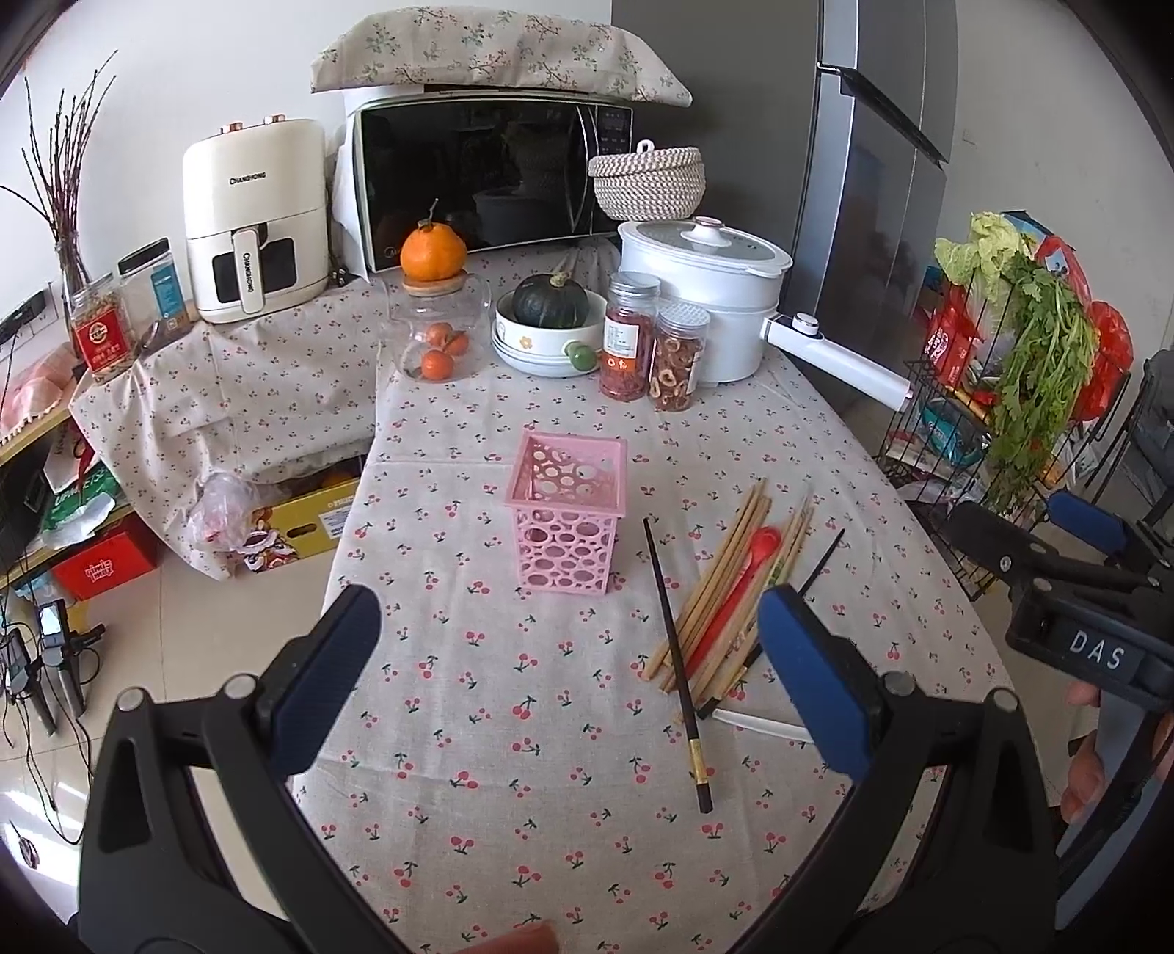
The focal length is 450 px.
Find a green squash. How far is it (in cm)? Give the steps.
Pixel: (544, 299)
Endpoints: (513, 300), (588, 300)
Apparent span = 588 − 513 = 75 px
True span ≈ 9.6 cm
Depth = focal length × true span ÷ apparent span = 450 × 9.6 ÷ 75 = 57.6 cm
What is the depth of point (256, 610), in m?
0.610
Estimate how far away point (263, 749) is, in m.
0.049
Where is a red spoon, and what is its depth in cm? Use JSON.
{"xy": [764, 541], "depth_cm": 37.6}
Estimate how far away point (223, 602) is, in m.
0.607
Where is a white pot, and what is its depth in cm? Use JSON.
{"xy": [723, 269], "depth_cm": 45.0}
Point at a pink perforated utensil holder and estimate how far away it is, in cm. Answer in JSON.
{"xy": [577, 538], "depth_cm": 29.8}
